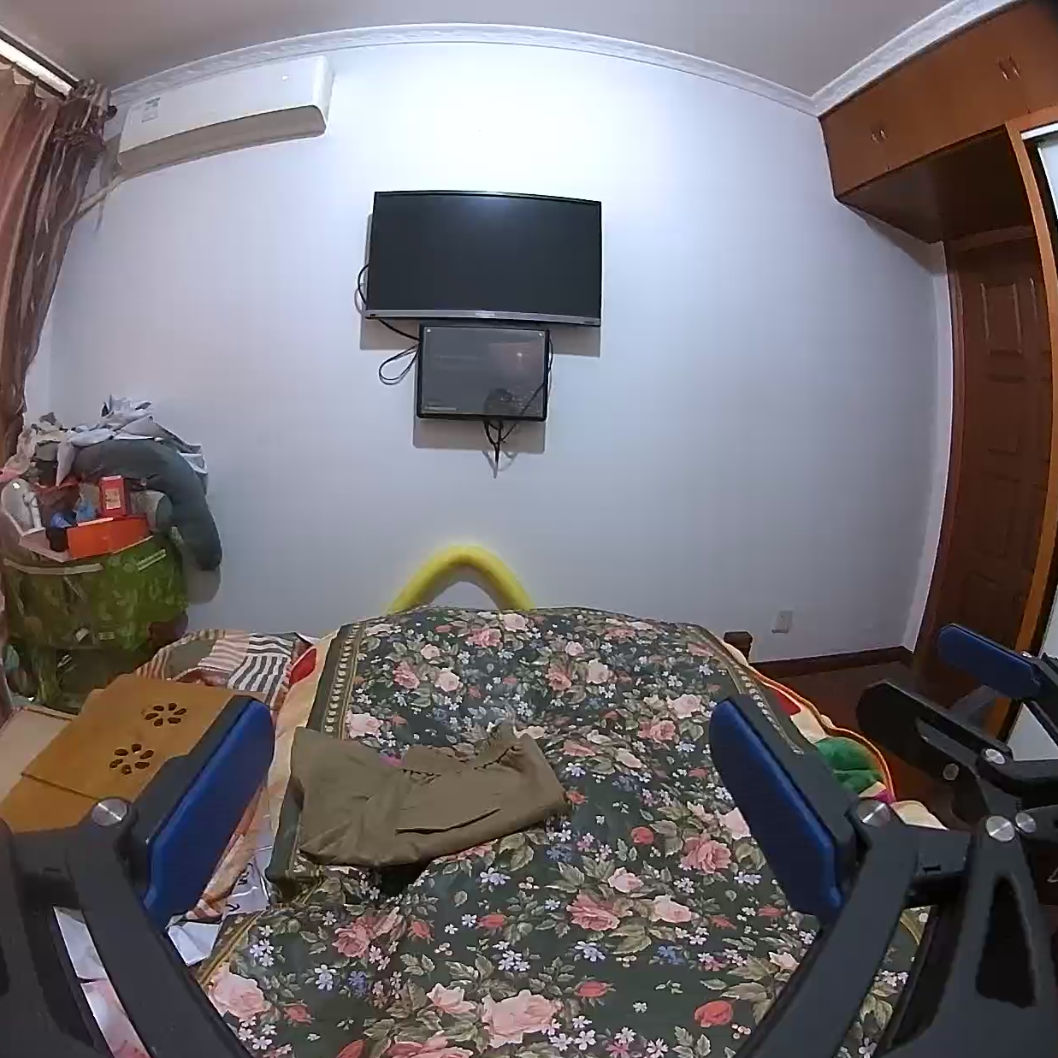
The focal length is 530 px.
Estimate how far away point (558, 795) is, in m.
0.491
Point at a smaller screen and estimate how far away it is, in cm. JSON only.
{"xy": [481, 371], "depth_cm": 153.1}
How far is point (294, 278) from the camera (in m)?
1.490
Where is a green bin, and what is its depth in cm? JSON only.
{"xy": [92, 597], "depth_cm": 121.4}
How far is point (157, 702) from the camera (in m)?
0.779
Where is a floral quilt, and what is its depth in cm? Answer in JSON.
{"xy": [534, 924], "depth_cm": 36.5}
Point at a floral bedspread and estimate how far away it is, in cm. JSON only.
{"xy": [574, 942], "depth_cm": 33.2}
